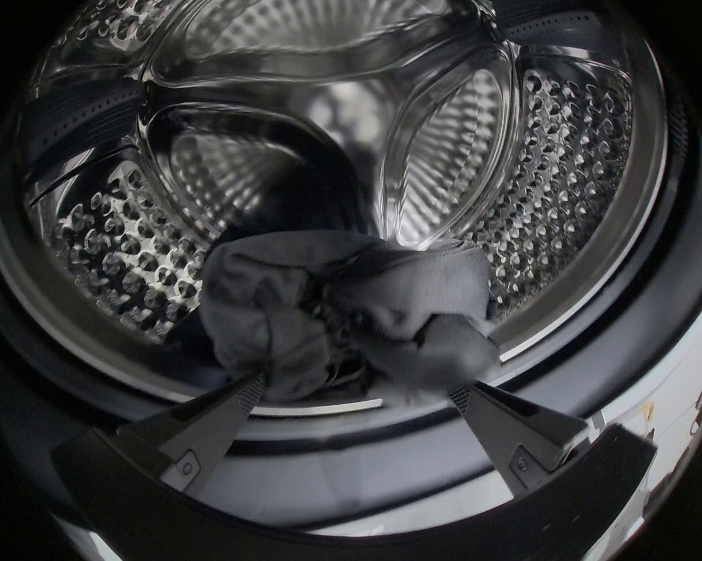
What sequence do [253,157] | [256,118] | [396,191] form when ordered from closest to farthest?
[256,118]
[253,157]
[396,191]

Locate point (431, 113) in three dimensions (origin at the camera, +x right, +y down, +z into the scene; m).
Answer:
(0.086, -0.177, 0.152)

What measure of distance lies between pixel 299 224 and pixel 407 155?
16.3 cm

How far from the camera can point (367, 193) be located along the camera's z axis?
0.704ft

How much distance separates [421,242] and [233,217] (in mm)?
298

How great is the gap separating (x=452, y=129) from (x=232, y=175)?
0.278m

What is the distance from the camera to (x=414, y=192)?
0.233 m

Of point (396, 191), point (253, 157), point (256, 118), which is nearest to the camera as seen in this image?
point (256, 118)

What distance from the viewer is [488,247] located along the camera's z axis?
261 mm

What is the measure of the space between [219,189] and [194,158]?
1.94 inches

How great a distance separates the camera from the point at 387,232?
0.270 m

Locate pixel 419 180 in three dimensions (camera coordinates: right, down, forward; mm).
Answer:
(88, -129, 220)

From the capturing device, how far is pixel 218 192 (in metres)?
0.197

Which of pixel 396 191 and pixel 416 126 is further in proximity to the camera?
pixel 396 191

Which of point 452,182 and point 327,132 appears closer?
point 327,132

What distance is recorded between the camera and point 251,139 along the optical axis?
15.8cm

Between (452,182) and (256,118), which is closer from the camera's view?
(256,118)

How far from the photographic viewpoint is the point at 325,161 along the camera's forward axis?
7.21 inches

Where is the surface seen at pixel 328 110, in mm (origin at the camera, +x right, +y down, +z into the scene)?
(-22, -166, 147)

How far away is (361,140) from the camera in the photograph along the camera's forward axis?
172mm

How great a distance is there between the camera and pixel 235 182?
0.194 meters

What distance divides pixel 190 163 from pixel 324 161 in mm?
161

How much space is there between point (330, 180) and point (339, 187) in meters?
0.013
